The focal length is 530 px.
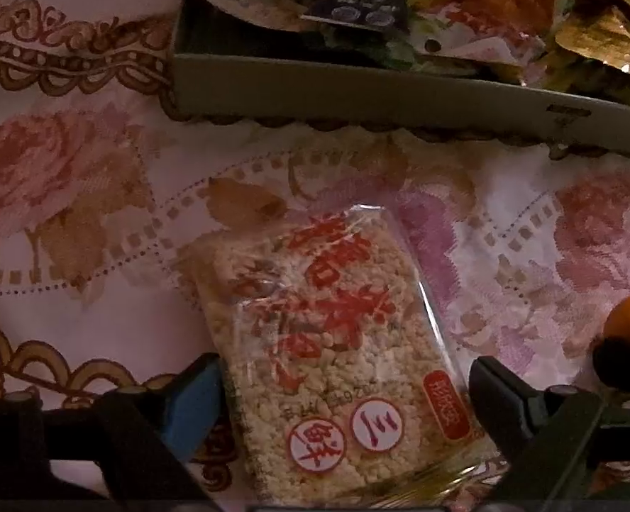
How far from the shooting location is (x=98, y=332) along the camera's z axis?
17.6 cm

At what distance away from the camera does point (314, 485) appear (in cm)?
13.1

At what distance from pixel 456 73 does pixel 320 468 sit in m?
0.177

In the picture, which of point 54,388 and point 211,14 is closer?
point 54,388

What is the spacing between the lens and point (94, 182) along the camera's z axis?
0.212 metres

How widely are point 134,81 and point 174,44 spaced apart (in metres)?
0.037

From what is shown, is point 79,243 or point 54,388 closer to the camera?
point 54,388

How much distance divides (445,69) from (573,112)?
6.8 centimetres

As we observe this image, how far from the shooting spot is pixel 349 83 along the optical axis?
22.3cm

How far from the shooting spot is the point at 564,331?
196 mm

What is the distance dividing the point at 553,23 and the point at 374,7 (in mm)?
93

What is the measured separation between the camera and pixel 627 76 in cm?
23.4

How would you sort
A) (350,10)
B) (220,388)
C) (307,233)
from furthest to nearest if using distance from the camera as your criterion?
1. (350,10)
2. (307,233)
3. (220,388)

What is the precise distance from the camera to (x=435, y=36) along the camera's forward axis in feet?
0.750

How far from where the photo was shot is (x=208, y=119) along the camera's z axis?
0.241 m

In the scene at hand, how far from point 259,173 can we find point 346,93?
53mm

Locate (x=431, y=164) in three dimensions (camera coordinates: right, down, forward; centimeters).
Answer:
(5.3, -4.2, 23.4)

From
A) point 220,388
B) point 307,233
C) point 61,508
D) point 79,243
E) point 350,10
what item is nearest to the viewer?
point 61,508

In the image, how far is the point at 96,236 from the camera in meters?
0.197

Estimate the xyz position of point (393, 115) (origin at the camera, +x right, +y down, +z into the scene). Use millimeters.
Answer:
(37, -66, 239)

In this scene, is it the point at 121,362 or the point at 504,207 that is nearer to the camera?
the point at 121,362

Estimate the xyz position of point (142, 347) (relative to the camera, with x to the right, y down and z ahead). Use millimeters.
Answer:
(-61, 32, 177)

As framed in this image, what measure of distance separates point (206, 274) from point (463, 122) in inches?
5.83
